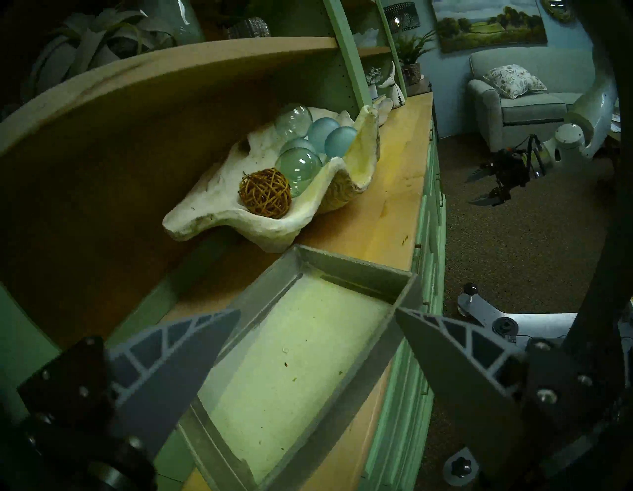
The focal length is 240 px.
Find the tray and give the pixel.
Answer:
(353, 271)

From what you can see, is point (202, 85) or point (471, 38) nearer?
point (202, 85)

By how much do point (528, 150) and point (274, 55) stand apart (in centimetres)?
59.9

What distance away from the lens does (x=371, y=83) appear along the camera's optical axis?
1084 mm

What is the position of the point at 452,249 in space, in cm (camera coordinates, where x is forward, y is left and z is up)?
(134.7, -79.7, -1.7)

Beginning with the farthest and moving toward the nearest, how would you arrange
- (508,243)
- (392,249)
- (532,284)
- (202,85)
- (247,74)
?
(508,243) > (532,284) > (247,74) > (202,85) > (392,249)

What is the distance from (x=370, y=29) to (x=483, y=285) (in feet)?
4.37

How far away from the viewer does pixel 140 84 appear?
0.21 metres

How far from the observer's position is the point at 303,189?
1.613 feet

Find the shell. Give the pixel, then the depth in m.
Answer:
(205, 219), 0.302 m

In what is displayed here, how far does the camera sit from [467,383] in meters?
0.06

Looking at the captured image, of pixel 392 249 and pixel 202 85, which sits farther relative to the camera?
pixel 202 85

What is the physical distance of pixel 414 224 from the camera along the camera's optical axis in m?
0.40

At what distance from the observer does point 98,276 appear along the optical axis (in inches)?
14.85

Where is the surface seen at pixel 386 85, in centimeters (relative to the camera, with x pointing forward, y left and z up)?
(115.6, -36.7, 83.5)

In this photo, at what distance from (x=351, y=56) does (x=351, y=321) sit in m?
0.72

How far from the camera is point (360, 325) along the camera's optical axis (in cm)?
28.3

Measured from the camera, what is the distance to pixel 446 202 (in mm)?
1706

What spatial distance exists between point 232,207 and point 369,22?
1.41 metres
